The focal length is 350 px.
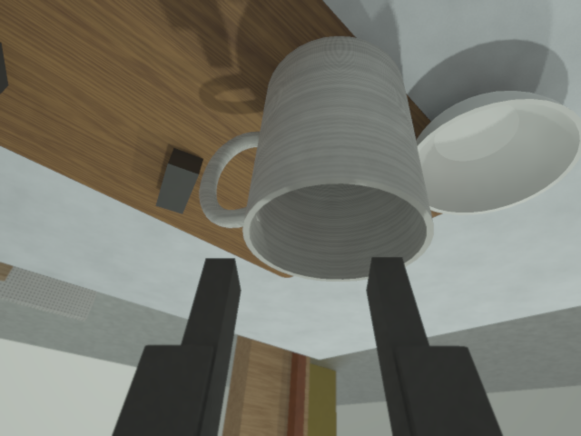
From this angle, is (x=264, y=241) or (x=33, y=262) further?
(x=33, y=262)

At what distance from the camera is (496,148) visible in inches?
9.72

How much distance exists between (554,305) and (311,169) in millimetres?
494

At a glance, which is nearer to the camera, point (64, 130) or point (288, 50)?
point (288, 50)

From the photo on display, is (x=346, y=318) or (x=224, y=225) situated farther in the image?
(x=346, y=318)

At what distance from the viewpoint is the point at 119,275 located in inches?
18.91

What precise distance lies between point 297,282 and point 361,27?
329mm

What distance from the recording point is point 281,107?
17.6 centimetres

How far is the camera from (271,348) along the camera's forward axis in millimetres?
2302

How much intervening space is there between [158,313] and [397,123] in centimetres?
271.1

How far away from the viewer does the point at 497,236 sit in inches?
13.55

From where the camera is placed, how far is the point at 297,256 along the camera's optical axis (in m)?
0.207

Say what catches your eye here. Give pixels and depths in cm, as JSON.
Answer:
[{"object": "mug", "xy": [329, 140], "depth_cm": 14.5}, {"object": "bowl", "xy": [497, 152], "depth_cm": 24.9}, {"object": "block", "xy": [179, 181], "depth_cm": 27.9}]

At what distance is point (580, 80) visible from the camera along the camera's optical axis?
0.208m

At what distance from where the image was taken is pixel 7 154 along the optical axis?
29.5 centimetres

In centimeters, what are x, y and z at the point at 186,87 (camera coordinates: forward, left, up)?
(22.8, 6.8, 8.6)

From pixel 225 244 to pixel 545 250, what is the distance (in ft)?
1.106

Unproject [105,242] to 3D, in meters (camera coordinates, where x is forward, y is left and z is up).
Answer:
(0.406, 0.216, -0.028)
